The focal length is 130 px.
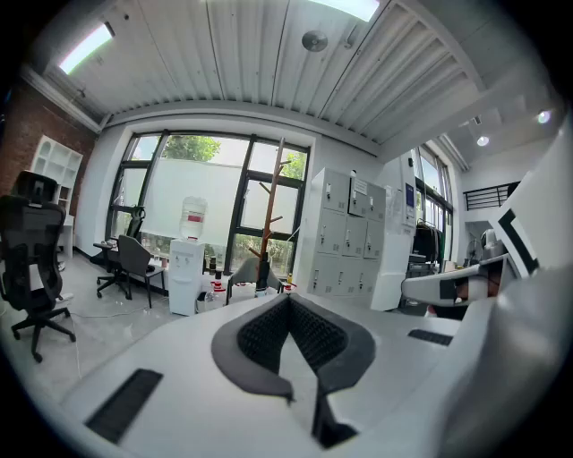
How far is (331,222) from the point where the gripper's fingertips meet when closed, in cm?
130.1

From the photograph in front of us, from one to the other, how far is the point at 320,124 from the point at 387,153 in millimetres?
1260

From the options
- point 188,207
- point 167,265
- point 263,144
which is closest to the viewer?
point 188,207

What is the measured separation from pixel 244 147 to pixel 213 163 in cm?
55.9

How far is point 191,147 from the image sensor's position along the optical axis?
1761mm

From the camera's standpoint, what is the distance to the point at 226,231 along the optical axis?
5.947ft

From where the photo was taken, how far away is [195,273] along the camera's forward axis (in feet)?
3.93

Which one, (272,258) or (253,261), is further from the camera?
(272,258)

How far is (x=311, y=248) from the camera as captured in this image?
137.5 cm

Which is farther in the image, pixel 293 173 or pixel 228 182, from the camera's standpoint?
pixel 293 173

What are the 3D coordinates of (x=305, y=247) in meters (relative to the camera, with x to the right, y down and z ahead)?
(0.218, 0.211, 1.559)

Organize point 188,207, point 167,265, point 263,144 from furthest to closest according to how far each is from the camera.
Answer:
point 263,144
point 167,265
point 188,207

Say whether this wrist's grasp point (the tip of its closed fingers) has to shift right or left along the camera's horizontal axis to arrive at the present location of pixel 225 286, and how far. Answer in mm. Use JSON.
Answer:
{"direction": "left", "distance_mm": 699}

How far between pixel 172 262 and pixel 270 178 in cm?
164.7

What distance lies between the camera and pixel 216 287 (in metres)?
1.13

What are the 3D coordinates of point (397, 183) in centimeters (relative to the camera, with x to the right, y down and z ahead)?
(215.2, -88.7, 212.3)

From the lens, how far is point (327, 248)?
1311 mm

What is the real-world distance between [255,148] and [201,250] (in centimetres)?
172.4

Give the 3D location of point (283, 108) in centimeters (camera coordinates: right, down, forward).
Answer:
(-5.4, -177.5, 159.4)

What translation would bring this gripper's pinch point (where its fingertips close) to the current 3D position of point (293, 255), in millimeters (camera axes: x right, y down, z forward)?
(82, 331, 1854)

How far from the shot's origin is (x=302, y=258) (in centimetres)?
161.7

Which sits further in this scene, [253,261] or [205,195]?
[205,195]

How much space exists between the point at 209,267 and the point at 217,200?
943 millimetres

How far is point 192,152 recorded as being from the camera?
1.77 meters

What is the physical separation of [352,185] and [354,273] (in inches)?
38.25

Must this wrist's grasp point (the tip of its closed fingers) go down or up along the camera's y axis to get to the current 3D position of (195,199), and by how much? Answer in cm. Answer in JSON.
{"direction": "up", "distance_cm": 36.4}

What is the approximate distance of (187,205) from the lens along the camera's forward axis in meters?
1.21
